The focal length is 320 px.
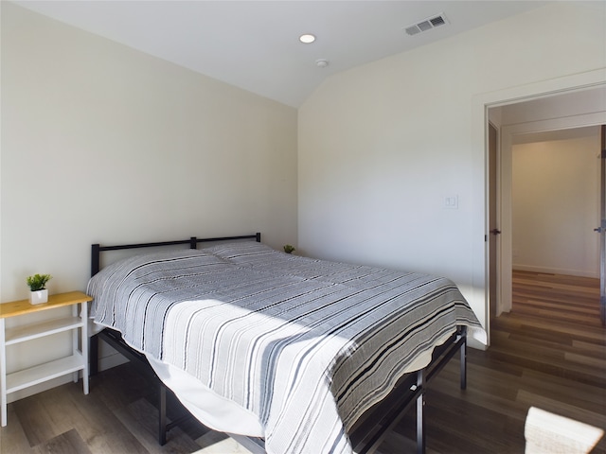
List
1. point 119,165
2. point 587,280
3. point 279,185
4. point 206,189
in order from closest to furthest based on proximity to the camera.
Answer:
point 119,165 < point 206,189 < point 279,185 < point 587,280

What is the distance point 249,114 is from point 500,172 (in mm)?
2897

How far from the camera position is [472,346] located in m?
2.82

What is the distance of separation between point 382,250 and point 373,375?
2249mm

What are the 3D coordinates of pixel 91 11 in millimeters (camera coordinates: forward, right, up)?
(2217, -1457, 1483)

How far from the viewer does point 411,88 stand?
3088mm

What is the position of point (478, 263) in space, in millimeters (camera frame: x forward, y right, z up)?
(2756, 1503, -312)

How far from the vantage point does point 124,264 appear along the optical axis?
223cm

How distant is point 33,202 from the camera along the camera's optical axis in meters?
2.12

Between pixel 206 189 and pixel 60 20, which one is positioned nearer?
pixel 60 20

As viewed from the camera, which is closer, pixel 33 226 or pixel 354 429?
pixel 354 429

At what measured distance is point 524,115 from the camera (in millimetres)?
3631

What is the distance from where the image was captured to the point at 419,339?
155 cm

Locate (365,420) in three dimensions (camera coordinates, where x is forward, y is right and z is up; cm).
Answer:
(125, 24, -75)

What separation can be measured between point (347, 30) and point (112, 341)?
2984mm

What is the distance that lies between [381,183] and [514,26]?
1.63 m

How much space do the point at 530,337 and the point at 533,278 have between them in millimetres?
2946

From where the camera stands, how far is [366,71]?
339cm

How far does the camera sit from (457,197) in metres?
2.85

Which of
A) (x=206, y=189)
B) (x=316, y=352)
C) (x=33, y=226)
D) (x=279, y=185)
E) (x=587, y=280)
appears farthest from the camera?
(x=587, y=280)

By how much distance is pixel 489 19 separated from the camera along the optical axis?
101 inches

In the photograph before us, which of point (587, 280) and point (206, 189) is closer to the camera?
point (206, 189)

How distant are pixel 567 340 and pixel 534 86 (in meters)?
2.23
